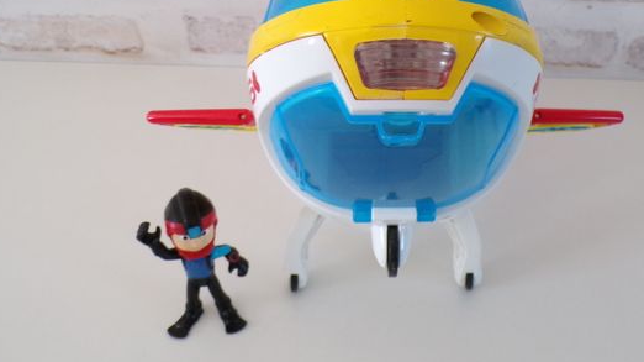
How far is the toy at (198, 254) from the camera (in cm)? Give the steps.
Edges: (180, 188), (229, 334)
Physical span ≈ 7.5 cm
Span in the image = √((229 - 180)² + (334 - 188)²) = 154 px
Focal length ≈ 600 px
Distance = focal length × physical span / span in the image = 600 × 7.5 / 154 = 29.2 cm
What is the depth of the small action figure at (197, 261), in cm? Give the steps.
Edges: (181, 188), (229, 333)
Physical span ≈ 7.5 cm
Span in the image = √((229 - 181)² + (333 - 188)²) = 153 px
Distance = focal length × physical span / span in the image = 600 × 7.5 / 153 = 29.4 cm
